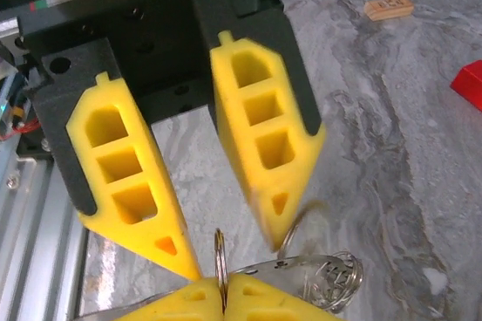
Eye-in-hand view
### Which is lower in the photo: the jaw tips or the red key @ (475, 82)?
The jaw tips are lower in the photo.

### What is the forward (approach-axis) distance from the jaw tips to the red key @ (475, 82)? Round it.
Estimated 31 centimeters.

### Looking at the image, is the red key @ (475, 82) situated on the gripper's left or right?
right

